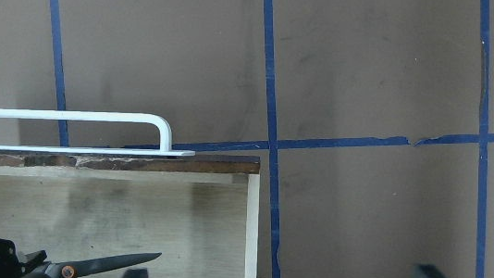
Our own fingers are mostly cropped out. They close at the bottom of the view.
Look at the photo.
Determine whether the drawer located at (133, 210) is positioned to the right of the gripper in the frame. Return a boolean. false
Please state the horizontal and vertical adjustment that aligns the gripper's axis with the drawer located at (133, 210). 0.112 meters left / 0.044 meters down
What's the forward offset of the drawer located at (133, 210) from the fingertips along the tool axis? 0.218 meters
